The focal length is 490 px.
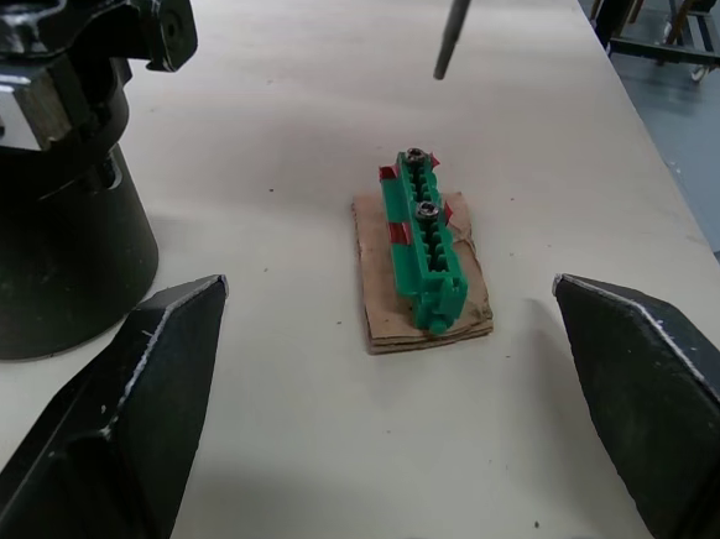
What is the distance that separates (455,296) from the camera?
9.6 cm

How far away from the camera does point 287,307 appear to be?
109 millimetres

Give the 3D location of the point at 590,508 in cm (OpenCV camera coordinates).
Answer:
(3.8, 3.9, 8.2)

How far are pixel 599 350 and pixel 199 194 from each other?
10.6 cm

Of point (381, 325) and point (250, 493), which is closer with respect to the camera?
point (250, 493)

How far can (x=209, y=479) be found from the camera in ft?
0.272

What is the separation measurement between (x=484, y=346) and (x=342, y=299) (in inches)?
1.27

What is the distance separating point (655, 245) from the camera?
4.94 inches

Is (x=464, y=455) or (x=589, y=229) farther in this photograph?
(x=589, y=229)

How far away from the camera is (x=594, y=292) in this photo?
8.2cm

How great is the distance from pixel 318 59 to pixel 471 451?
165 mm

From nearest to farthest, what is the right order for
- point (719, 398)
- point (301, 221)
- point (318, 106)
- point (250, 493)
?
point (719, 398), point (250, 493), point (301, 221), point (318, 106)

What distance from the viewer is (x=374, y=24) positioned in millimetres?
224

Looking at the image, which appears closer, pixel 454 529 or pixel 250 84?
pixel 454 529

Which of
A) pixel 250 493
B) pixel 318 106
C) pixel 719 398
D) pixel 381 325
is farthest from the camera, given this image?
pixel 318 106

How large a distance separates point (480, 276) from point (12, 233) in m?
0.091

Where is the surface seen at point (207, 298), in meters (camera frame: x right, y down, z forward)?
(-0.028, 0.005, 0.090)

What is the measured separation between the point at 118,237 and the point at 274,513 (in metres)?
0.062

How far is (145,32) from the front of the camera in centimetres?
7.4

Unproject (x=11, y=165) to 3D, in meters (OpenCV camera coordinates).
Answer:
(-0.051, -0.015, 0.071)

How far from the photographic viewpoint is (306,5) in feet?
0.787

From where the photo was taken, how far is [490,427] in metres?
0.091

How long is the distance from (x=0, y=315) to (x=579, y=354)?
0.360 feet
